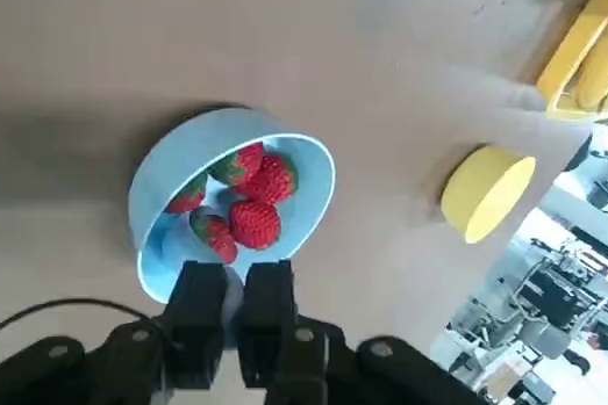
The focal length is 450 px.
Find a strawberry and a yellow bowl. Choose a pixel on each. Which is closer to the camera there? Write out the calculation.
Strawberry: pixel (256, 223), depth ~ 25.9 cm
Yellow bowl: pixel (491, 180), depth ~ 46.0 cm
Compare the depths: 25.9 < 46.0
Answer: strawberry
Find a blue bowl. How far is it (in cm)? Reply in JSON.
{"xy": [205, 139], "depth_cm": 20.7}
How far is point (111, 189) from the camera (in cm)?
23.3
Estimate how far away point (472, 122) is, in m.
0.459
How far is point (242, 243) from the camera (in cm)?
26.6
